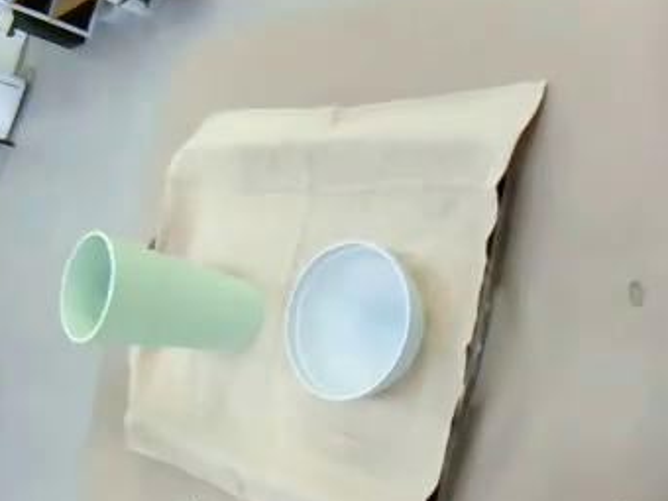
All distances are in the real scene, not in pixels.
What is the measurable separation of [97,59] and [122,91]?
395 millimetres

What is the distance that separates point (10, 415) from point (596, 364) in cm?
297.0

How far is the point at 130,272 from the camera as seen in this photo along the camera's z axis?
525 mm

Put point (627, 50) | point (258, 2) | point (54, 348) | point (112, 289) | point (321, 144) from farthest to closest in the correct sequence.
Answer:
point (54, 348), point (258, 2), point (321, 144), point (112, 289), point (627, 50)

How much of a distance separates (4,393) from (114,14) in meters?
1.743

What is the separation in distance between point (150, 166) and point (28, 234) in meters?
2.535

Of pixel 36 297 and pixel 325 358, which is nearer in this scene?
pixel 325 358

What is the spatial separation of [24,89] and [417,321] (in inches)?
143.12

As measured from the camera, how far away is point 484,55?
53.8cm

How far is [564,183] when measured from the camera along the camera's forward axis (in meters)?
0.467

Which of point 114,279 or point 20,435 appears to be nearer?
point 114,279

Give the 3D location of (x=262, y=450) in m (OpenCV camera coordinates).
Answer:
(-0.062, 0.167, 0.581)

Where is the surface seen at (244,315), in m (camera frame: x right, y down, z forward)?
(-0.078, 0.056, 0.618)

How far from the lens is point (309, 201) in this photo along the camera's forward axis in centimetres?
61.9

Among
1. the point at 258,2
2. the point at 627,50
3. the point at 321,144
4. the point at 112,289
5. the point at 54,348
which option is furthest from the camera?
the point at 54,348

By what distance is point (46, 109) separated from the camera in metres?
3.276

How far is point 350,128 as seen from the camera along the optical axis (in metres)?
0.596

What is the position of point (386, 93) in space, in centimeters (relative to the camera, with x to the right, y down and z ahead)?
(4.3, -13.5, 60.1)

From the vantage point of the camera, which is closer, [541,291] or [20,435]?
[541,291]

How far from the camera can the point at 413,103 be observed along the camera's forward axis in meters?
0.575

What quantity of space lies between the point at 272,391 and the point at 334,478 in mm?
107

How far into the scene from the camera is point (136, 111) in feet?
8.578

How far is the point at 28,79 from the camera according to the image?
3.578 metres
